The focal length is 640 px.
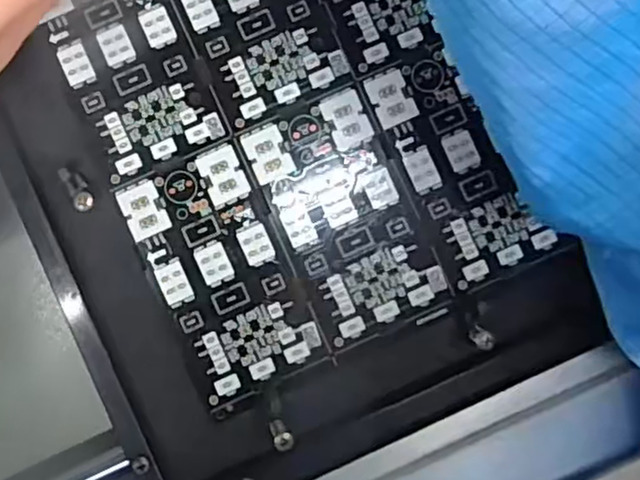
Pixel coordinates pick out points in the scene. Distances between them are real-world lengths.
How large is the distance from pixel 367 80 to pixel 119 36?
0.344 feet

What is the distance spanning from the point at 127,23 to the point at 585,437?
9.79 inches

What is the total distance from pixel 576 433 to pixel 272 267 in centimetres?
13.7

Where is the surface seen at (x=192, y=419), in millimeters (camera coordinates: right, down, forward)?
(-54, 72, 269)

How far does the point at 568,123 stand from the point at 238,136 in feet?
0.39

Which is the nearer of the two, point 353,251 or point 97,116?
point 97,116

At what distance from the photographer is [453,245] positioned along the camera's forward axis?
284 millimetres

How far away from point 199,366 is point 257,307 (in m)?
0.03

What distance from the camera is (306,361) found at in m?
0.28

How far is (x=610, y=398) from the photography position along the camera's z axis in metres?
0.29

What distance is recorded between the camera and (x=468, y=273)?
0.29 metres

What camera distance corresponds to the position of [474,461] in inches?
11.37

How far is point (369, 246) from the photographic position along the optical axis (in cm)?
27.7

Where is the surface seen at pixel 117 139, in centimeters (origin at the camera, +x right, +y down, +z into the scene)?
(-8.3, -4.1, 24.9)

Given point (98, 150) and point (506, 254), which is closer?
point (98, 150)

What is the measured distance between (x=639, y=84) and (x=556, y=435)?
0.15 meters

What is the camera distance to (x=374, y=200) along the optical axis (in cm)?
27.5

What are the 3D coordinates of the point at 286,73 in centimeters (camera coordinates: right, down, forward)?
(-1.4, -6.9, 26.1)

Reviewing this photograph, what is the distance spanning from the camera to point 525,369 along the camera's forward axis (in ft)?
0.96

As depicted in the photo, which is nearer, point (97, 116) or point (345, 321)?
point (97, 116)

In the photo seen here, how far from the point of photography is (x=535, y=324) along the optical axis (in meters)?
0.29
